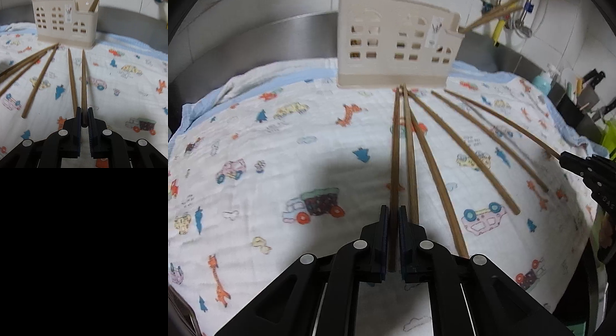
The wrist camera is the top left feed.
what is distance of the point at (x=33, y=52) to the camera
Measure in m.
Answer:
0.299
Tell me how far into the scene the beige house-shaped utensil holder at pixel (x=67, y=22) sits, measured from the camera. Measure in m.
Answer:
0.273
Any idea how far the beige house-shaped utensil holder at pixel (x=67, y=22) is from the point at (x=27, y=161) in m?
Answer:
0.305
